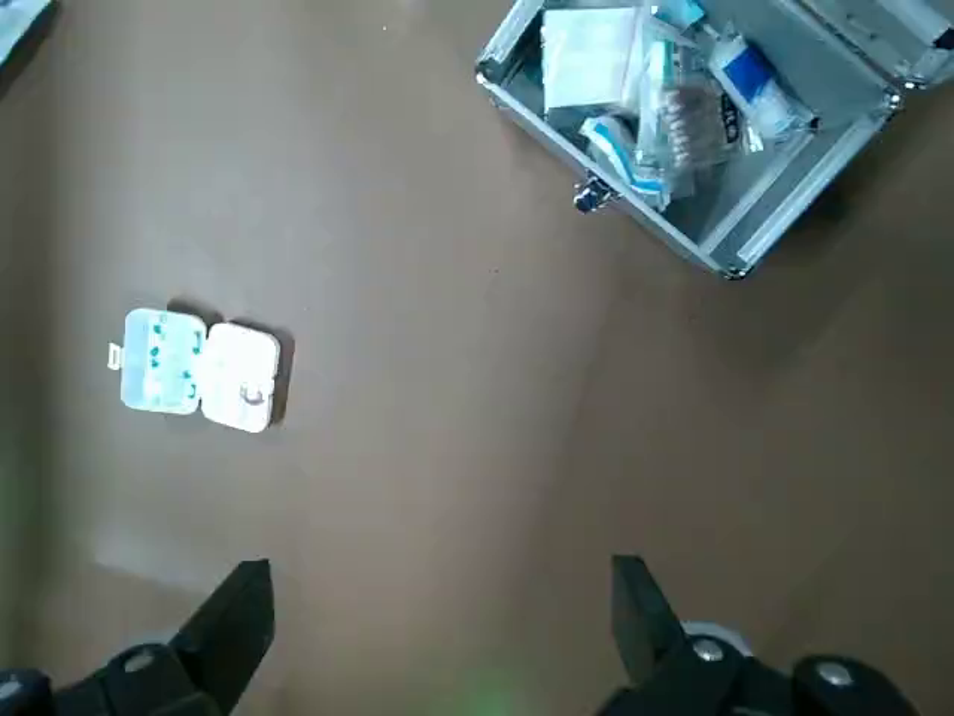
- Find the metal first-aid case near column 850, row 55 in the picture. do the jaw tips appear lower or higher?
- Lower
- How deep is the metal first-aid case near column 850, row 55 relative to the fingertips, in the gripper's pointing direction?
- 9.9 inches
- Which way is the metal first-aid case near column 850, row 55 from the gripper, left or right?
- Right
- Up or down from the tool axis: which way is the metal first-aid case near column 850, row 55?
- Up
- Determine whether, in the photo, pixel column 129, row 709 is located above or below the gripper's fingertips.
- Below
